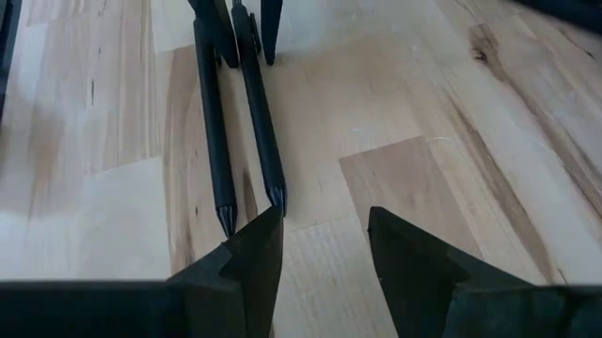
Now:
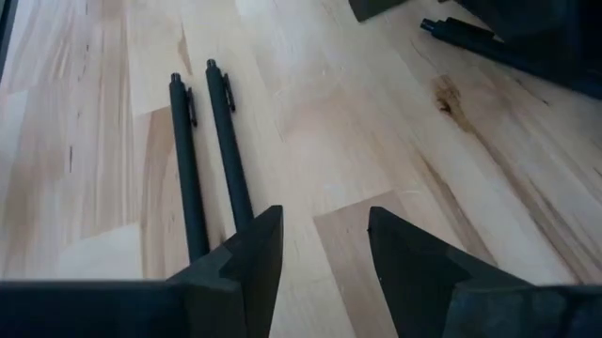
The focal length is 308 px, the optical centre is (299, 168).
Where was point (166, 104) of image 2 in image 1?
[190, 42]
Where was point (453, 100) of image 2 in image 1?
[490, 49]
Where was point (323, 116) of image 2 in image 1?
[352, 60]
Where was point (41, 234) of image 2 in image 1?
[65, 163]
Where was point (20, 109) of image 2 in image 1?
[40, 42]
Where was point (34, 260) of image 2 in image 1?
[59, 187]
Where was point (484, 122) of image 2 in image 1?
[522, 73]
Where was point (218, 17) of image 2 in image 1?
out of view
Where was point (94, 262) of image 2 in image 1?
[117, 191]
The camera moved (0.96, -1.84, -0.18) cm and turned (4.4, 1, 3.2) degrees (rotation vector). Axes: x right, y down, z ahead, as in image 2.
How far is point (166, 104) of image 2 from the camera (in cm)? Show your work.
In image 1: (190, 42)
Lens distortion: small
With the camera's turn undone = (190, 42) rotated by (-4.4, -1, -3.2) degrees = (181, 74)
Parallax in y = 74 - 104 = -30 px
Pixels from centre = 74 - 168 = -94 px
Depth = (focal length * move down - pixels from centre * move ahead) / parallax = (308 * (-1.84) - (-94) * (-0.18)) / (-30) = (-566.72 - 16.92) / (-30) = -583.64 / (-30) = 19.5 cm
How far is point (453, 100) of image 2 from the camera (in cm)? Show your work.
In image 1: (490, 49)
Lens distortion: small
With the camera's turn undone = (490, 49) rotated by (-4.4, -1, -3.2) degrees = (472, 67)
Parallax in y = 67 - 100 = -33 px
Pixels from centre = 67 - 168 = -101 px
Depth = (focal length * move down - pixels from centre * move ahead) / parallax = (308 * (-1.84) - (-101) * (-0.18)) / (-33) = (-566.72 - 18.18) / (-33) = -584.9 / (-33) = 17.7 cm
